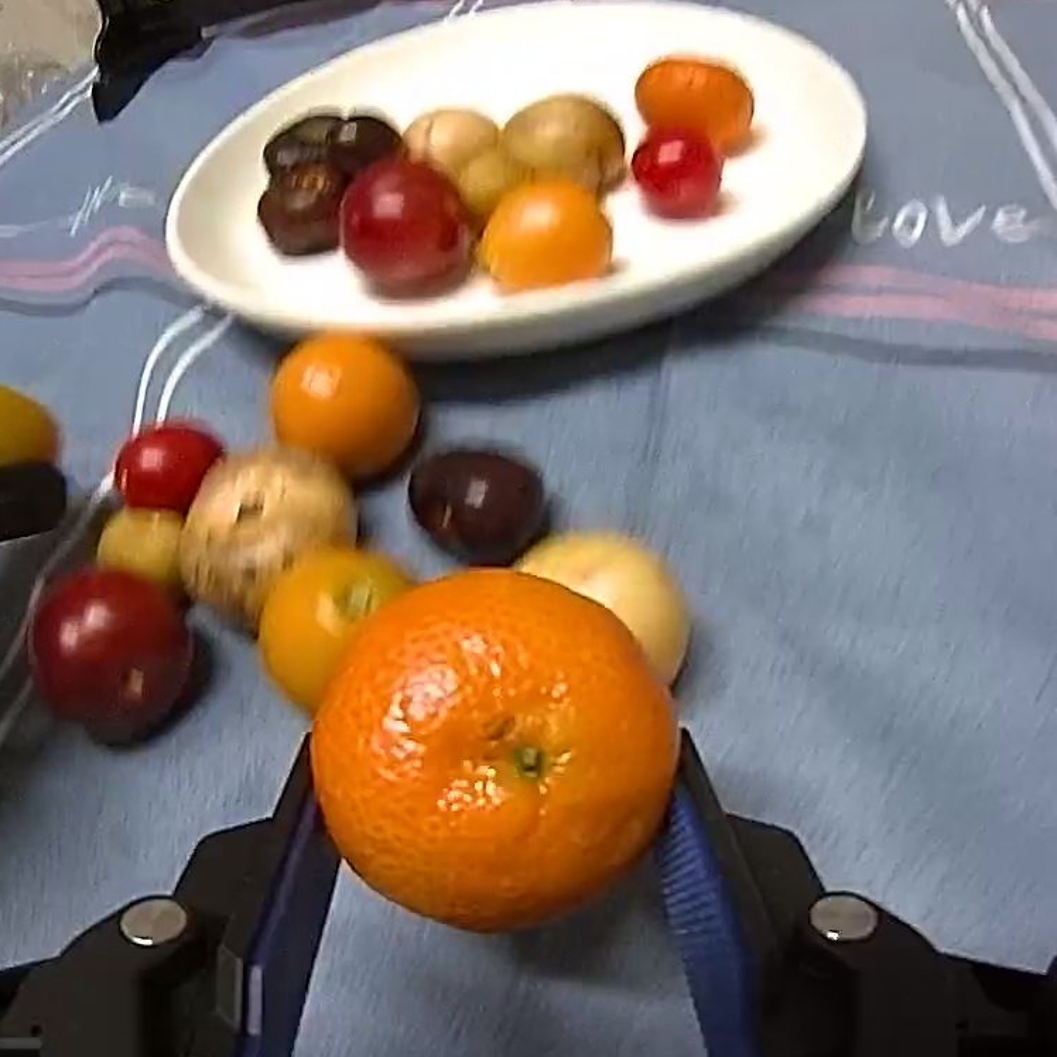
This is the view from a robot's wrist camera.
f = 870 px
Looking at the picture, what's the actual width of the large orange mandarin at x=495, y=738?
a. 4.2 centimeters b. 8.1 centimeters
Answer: a
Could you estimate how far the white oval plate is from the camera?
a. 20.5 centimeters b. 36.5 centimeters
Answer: b
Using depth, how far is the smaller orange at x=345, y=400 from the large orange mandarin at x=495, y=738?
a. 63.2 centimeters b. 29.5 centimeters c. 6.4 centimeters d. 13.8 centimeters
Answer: d
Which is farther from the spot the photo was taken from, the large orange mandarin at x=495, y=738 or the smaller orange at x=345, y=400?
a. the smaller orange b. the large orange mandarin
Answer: a
